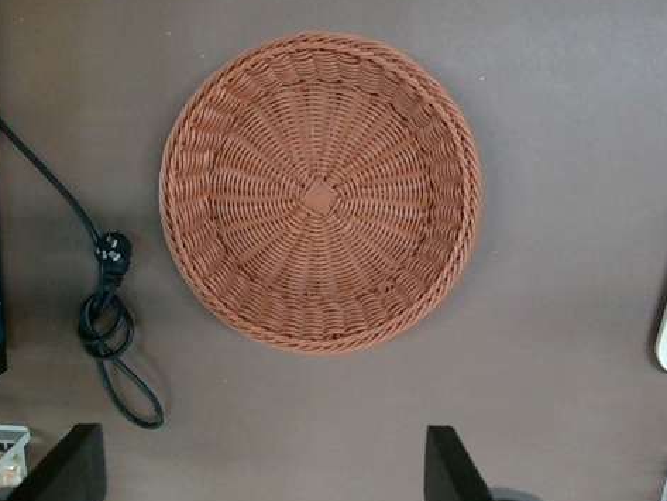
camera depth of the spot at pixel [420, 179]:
53.1 centimeters
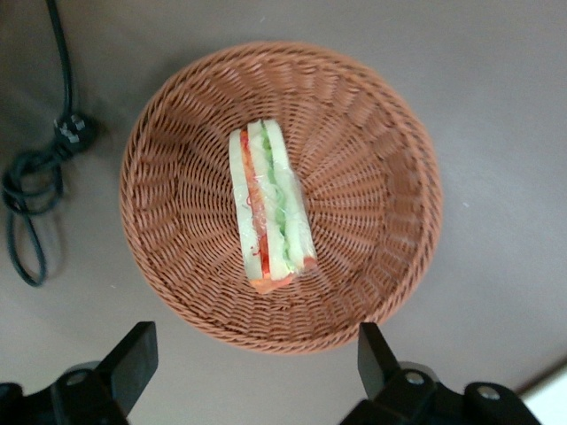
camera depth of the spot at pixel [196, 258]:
37.8 centimeters
